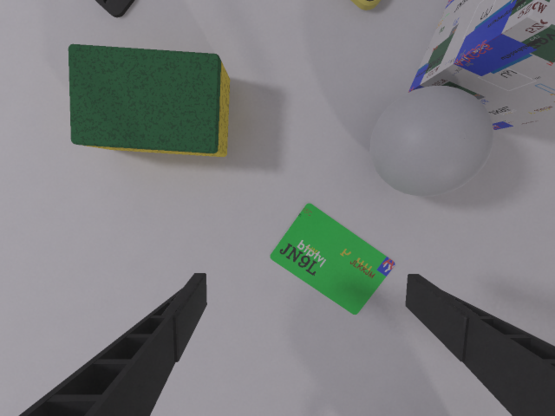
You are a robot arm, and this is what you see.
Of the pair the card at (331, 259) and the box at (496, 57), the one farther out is the card.
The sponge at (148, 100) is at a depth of 161 mm.
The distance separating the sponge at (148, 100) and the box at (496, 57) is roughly 186 mm.
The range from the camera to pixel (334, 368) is 224 mm.
